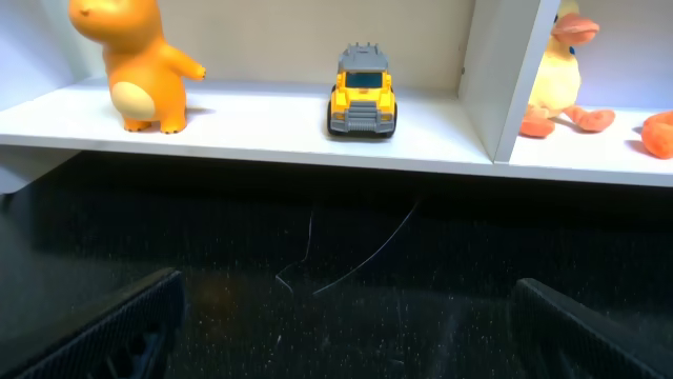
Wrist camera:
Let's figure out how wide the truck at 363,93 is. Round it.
approx. 2 inches

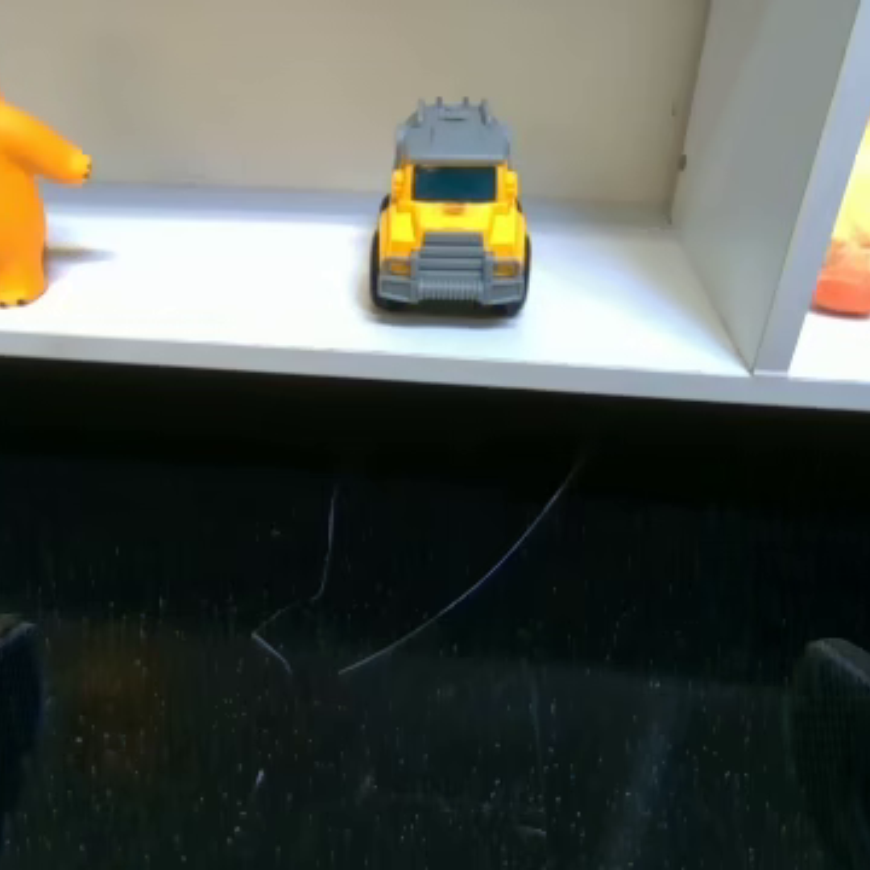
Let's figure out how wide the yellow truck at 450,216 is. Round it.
approx. 2 inches

